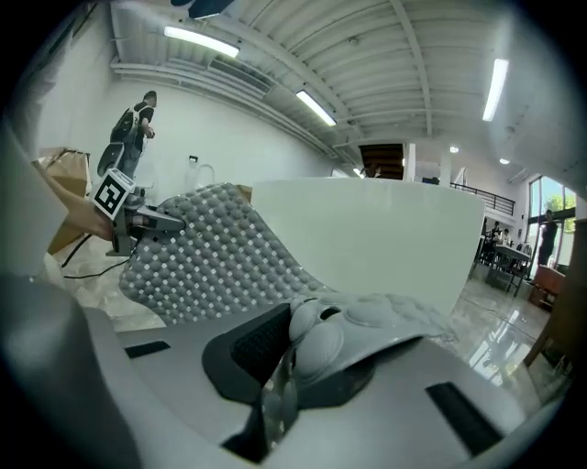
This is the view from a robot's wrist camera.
1. For this image, determine the depth of the grey studded rubber bath mat near (x=219, y=262). Round it. Say it as you would aloud.
Twenty-nine centimetres
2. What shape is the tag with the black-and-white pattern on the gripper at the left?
The patterned tag is square.
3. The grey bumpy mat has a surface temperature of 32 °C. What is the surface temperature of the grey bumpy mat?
The mat's surface temperature is 32 °C.
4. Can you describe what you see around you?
I'm in a bright, white-walled room with a high ceiling and a glossy floor. A gripper at the left is holding a grey, bumpy mat in front of a large white tub-like object. A person stands in the background on the left, and there are more people near tables and windows on the right.
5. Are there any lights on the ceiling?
Yes, several are lit.
6. which one closer to camera, pixel (x=225, y=125) or pixel (x=417, y=289)?
Pixel (x=417, y=289)
